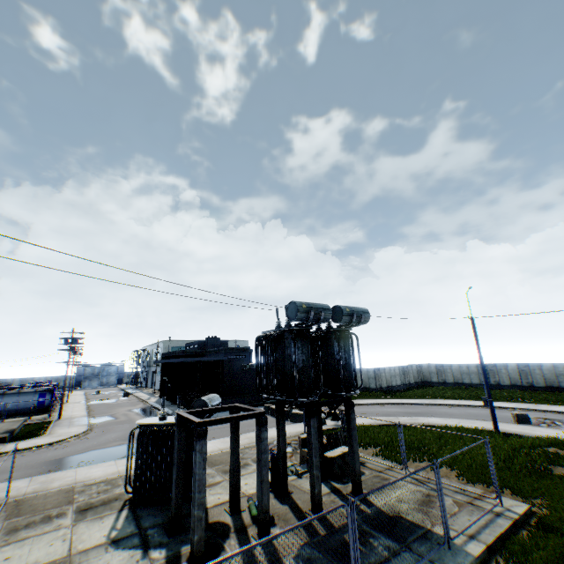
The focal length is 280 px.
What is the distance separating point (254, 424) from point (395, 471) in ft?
48.6

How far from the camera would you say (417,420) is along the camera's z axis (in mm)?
23141

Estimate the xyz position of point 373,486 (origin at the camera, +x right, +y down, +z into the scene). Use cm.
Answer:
(388, 869, 1201)

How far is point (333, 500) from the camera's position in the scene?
11.0m

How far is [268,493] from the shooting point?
916 centimetres

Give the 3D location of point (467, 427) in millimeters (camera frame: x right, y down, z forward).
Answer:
(13208, 10384, 20078)

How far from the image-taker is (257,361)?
12.2m

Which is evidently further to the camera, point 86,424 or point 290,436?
point 86,424

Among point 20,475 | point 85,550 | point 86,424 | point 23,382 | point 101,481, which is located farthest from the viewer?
point 23,382

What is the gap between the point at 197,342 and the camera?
43.9 m

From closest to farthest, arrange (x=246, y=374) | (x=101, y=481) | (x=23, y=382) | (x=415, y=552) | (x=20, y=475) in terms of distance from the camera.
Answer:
(x=415, y=552)
(x=101, y=481)
(x=20, y=475)
(x=246, y=374)
(x=23, y=382)

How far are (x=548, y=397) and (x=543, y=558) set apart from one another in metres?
31.0

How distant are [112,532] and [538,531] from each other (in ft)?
44.3

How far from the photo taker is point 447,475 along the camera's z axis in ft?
42.4

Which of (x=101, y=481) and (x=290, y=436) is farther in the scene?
(x=290, y=436)

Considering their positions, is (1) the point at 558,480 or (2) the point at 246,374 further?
(2) the point at 246,374

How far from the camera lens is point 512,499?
1066cm

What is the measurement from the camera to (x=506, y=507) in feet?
32.7

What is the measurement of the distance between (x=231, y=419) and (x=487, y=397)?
19091mm

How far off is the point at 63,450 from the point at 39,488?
799 centimetres

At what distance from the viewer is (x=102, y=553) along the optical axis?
27.6ft

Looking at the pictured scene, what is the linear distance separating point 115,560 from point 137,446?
3898 millimetres

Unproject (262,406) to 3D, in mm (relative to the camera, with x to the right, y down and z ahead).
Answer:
(-2344, 14744, 33344)
